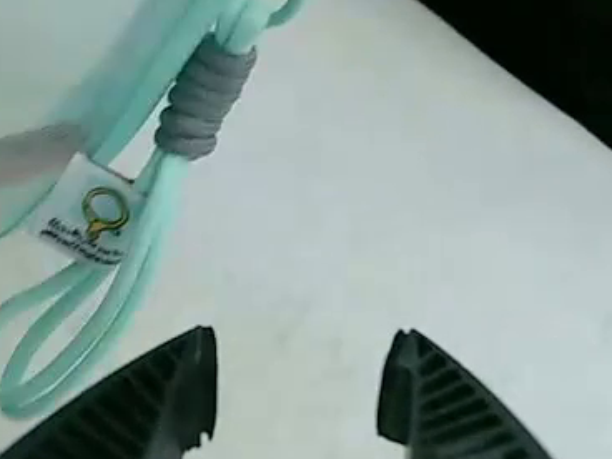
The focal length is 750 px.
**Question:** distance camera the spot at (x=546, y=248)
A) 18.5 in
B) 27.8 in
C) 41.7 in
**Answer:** A)

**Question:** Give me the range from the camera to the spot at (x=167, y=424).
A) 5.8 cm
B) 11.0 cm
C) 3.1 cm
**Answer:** B)

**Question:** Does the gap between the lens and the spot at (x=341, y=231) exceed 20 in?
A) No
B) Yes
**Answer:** A)

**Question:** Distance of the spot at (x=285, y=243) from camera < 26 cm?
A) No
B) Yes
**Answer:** A)

